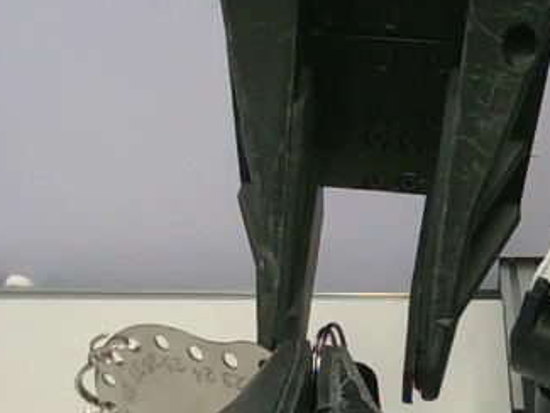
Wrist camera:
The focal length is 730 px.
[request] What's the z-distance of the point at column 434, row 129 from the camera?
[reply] Approximately 19.2 cm
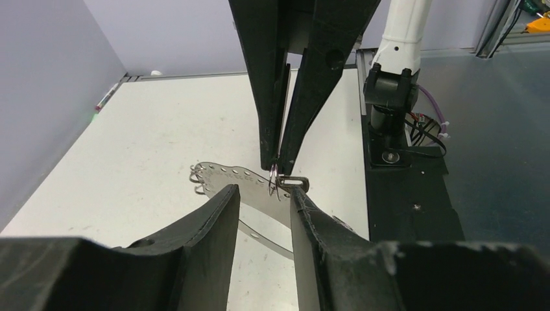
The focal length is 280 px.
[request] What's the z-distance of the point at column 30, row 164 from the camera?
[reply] Approximately 65.1 cm
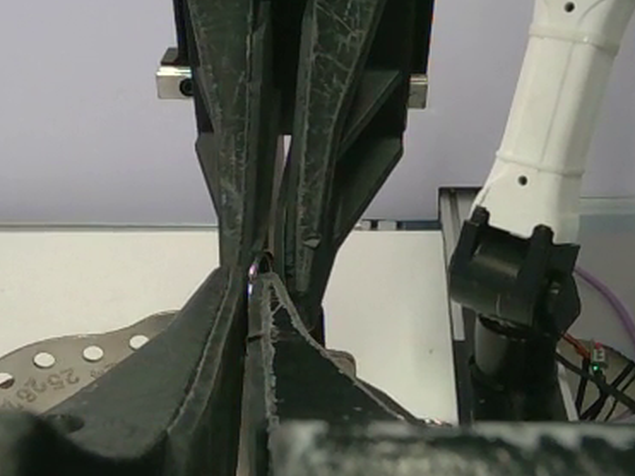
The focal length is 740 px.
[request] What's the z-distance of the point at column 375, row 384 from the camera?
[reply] Approximately 63.3 cm
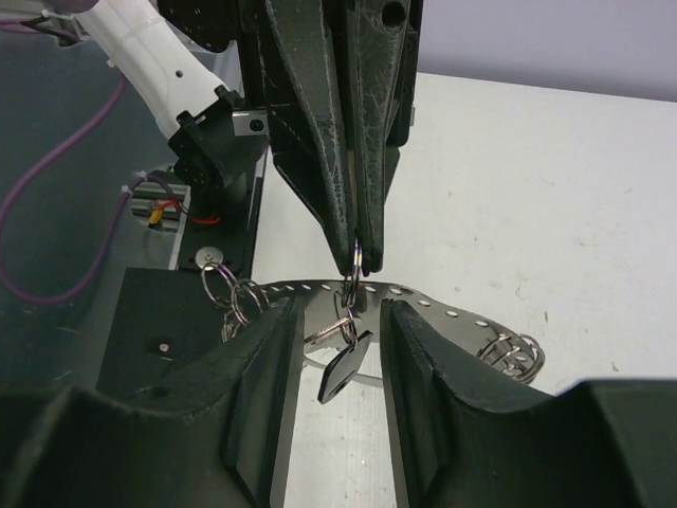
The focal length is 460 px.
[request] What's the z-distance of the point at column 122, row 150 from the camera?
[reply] Approximately 57.8 cm
